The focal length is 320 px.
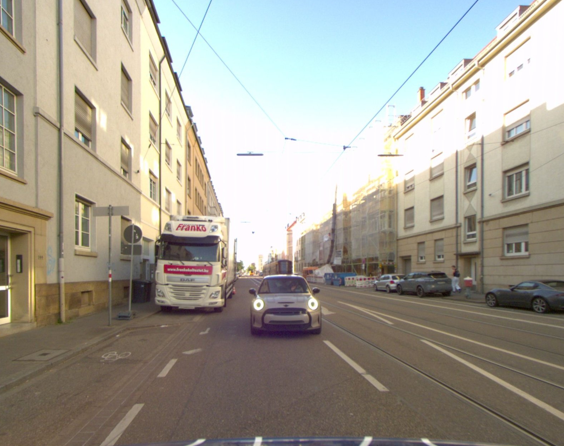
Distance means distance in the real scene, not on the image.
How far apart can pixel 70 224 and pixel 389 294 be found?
70.2ft

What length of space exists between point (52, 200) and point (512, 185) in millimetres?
23226

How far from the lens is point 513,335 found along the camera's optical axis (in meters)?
8.31

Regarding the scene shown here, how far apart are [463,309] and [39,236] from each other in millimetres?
15896

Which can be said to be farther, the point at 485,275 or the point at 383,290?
the point at 383,290

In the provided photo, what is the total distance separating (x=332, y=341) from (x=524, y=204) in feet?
53.7

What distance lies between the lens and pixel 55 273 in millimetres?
8414

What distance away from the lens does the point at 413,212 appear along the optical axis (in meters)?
30.2

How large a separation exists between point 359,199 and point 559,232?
885 inches

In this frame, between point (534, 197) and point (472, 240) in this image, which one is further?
point (472, 240)

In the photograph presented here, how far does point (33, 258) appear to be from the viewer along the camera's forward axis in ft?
24.8

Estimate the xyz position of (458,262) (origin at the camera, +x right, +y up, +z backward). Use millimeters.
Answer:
(11959, -2888, -23086)

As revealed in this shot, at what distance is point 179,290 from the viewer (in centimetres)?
1096

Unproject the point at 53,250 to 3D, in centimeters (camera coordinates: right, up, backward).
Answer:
(-630, -75, -843)

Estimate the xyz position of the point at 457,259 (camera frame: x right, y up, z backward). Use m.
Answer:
(11.92, -2.65, -23.13)

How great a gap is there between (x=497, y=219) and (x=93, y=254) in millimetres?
21241

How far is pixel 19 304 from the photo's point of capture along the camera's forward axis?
7146 millimetres

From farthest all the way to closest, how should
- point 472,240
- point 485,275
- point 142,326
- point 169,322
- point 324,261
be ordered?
point 324,261
point 472,240
point 485,275
point 169,322
point 142,326

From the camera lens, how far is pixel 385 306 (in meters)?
14.8

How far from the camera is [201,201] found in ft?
129

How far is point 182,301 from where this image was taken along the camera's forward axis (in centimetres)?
1095

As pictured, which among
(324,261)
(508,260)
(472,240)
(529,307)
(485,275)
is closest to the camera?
(529,307)

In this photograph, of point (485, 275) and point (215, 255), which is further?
point (485, 275)
